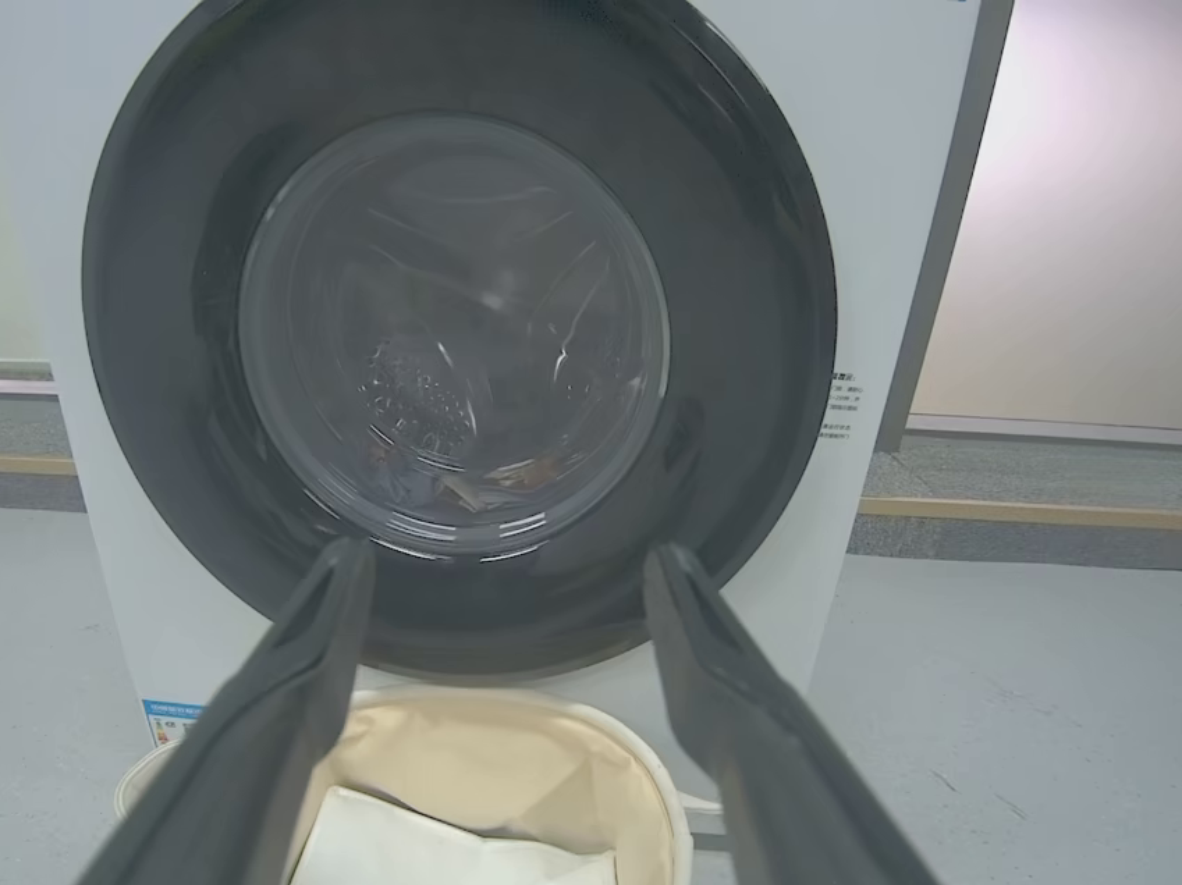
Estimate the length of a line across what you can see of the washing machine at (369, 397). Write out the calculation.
Physical span ~ 59.5 cm
Edge pixels: (60, 397), (883, 397)
Span in pixels = 883 - 60 = 823 px
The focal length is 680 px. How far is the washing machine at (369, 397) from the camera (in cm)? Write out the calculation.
Distance from the camera = focal length * physical span / span in pixels = 680 * 59.5 / 823 = 49.2 cm
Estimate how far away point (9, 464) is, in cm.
132.0
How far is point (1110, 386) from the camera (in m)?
1.428
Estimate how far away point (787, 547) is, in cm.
51.3
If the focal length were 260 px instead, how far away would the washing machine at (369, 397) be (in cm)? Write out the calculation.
Distance from the camera = focal length * physical span / span in pixels = 260 * 59.5 / 823 = 18.8 cm
